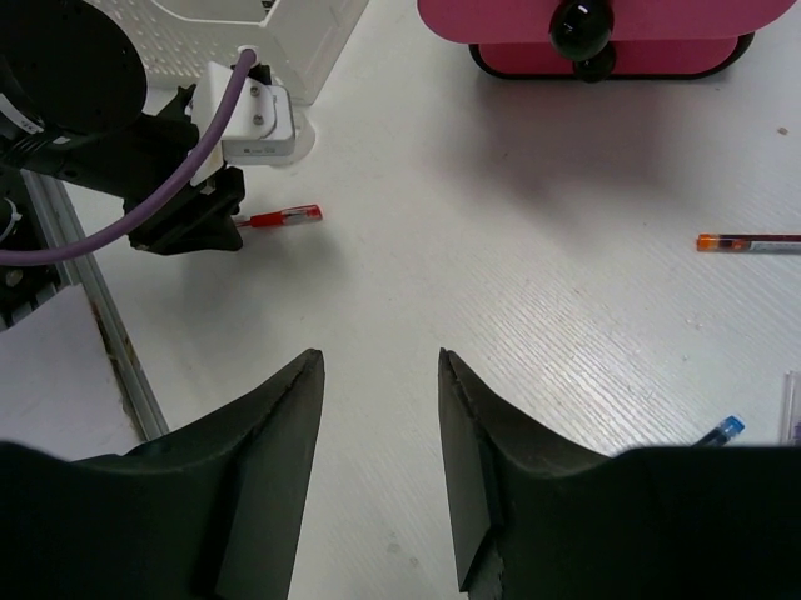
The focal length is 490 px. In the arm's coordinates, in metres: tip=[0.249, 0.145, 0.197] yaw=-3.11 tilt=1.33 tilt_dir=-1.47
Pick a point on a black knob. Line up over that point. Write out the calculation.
Black knob: at (582, 24)
Going straight down, the gripper lands at: (466, 452)
Gap right in the image ~ 0.087 m
Gap up in the image ~ 0.175 m
Image right, in the arm's axes = (cos(yaw), sin(yaw)) = (cos(-3.11), sin(-3.11)) = (-1.000, -0.032)
Image up, in the arm's axes = (-sin(yaw), cos(yaw)) = (0.032, -1.000)
Move = gap right * image right + gap up * image up = 0.087 * (-1.000, -0.032) + 0.175 * (0.032, -1.000) = (-0.081, -0.178) m
Goal = tip + move = (0.249, 0.145) + (-0.081, -0.178) = (0.168, -0.033) m
Length of the move = sqrt((-0.081)**2 + (-0.178)**2) = 0.196 m
Already lined up (within 0.02 m)? 0.196 >= 0.02, so no
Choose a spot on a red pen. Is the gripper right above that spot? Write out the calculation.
Red pen: at (298, 215)
Going straight down, the gripper lands at: (466, 452)
Gap right in the image ~ -0.133 m
Gap up in the image ~ 0.199 m
Image right, in the arm's axes = (cos(yaw), sin(yaw)) = (cos(-3.11), sin(-3.11)) = (-1.000, -0.032)
Image up, in the arm's axes = (-sin(yaw), cos(yaw)) = (0.032, -1.000)
Move = gap right * image right + gap up * image up = -0.133 * (-1.000, -0.032) + 0.199 * (0.032, -1.000) = (0.139, -0.195) m
Goal = tip + move = (0.249, 0.145) + (0.139, -0.195) = (0.388, -0.050) m
Length of the move = sqrt(0.139**2 + (-0.195)**2) = 0.239 m
Lined up (within 0.02 m)? 0.239 >= 0.02, so no
